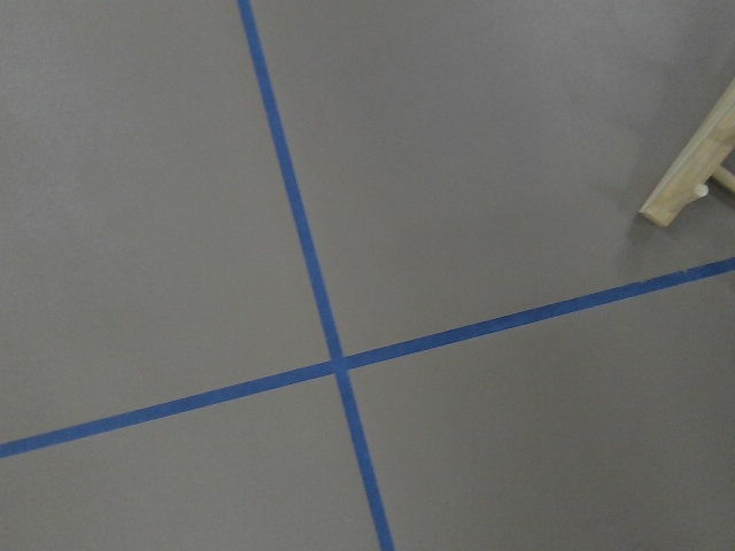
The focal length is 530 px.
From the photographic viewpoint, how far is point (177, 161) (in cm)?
41.5

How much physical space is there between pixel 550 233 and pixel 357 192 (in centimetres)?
15.0

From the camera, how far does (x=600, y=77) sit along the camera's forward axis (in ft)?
1.363

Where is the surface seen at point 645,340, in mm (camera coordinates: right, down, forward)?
(207, 47, 396)

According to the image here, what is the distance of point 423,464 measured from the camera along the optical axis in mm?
391

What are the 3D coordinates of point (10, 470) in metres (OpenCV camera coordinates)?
(-0.266, 0.144, 0.396)

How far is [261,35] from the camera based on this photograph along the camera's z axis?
0.424 meters

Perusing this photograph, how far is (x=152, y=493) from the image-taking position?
392 mm

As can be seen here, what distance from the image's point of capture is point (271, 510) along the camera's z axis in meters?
0.390

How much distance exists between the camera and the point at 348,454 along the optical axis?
39.2 centimetres

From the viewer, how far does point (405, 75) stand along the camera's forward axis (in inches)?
16.48

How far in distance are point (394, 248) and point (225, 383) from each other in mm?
163

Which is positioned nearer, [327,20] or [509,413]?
[509,413]

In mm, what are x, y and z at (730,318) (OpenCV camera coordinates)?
(271, 30, 396)

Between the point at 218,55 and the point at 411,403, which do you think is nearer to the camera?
the point at 411,403

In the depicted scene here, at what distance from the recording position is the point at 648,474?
1.270 feet

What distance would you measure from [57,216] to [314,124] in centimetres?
21.1

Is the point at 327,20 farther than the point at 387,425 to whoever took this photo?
Yes

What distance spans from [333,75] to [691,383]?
358mm

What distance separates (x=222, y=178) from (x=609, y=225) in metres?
0.298

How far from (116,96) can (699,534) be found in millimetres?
550
